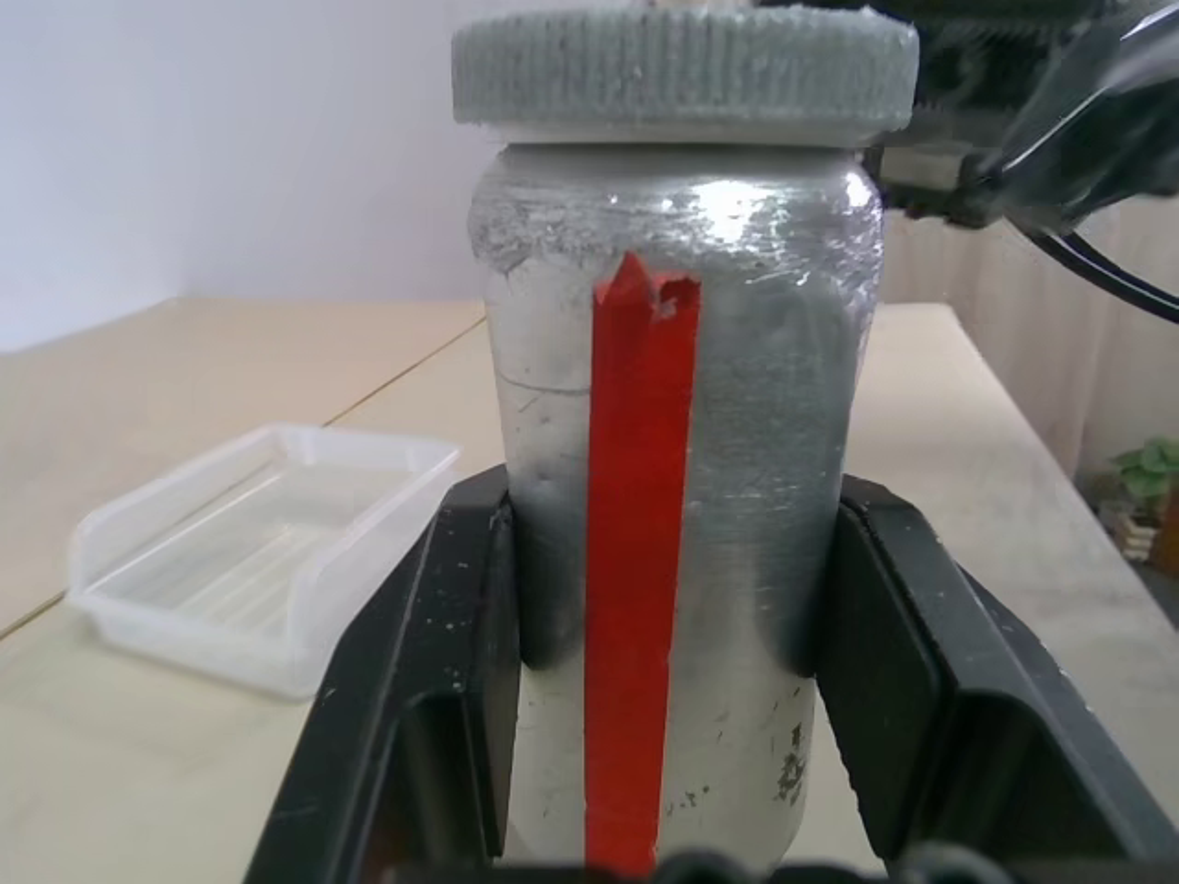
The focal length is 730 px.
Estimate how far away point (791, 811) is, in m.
0.098
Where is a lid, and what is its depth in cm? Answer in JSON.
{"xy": [688, 69], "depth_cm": 5.9}
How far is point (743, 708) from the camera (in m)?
0.083
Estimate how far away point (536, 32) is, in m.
0.062
